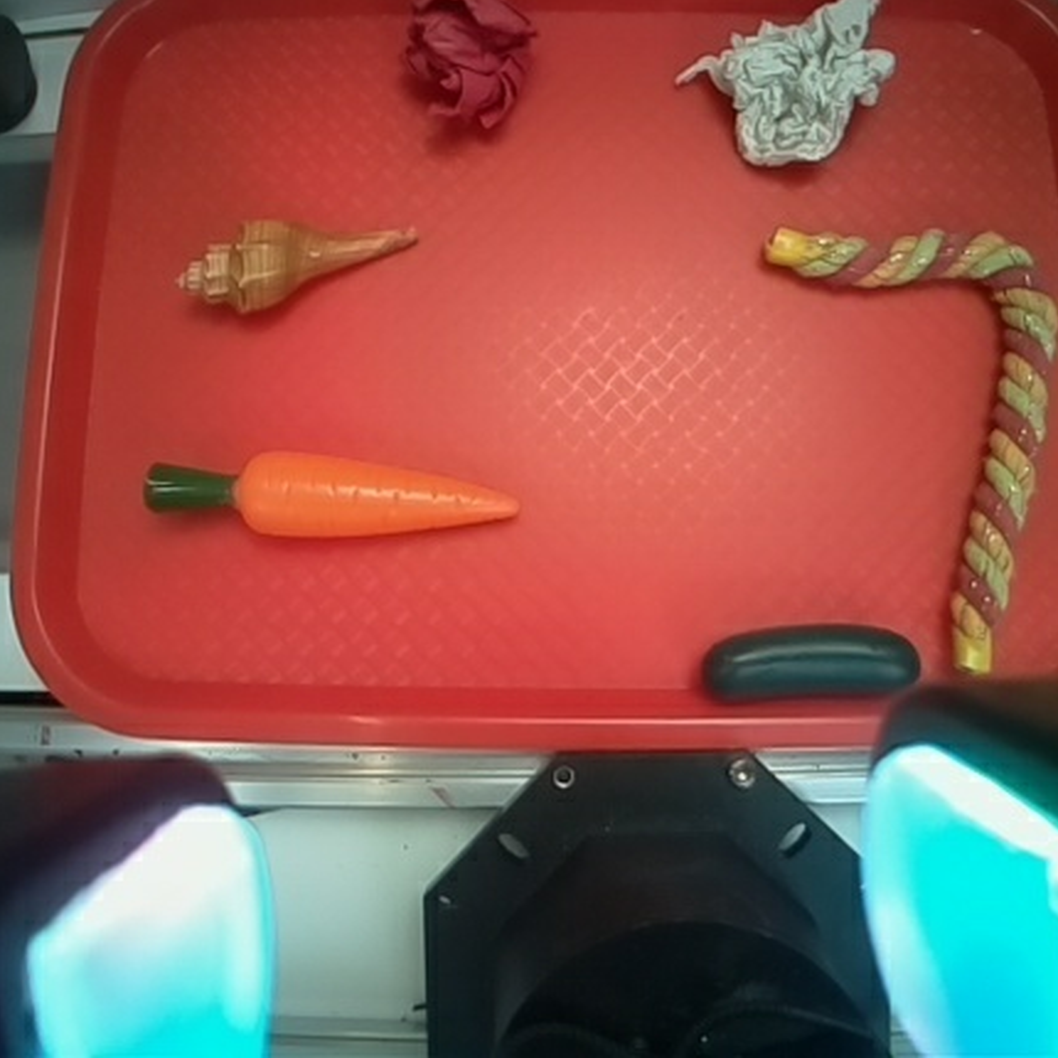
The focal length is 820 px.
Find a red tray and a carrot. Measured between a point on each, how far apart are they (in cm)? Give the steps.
Red tray: pixel (616, 419), depth ≈ 29.3 cm
Carrot: pixel (357, 495), depth ≈ 27.6 cm
Offset in the image plane ≈ 9.3 cm
Depth offset = 29.3 − 27.6 = 1.7 cm
Straight-line distance = √(offset in the image plane² + depth offset²) = √(9.3² + 1.7²) = 9.5 cm
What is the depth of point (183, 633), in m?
0.285
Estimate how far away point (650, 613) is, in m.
0.286
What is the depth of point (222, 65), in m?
0.309
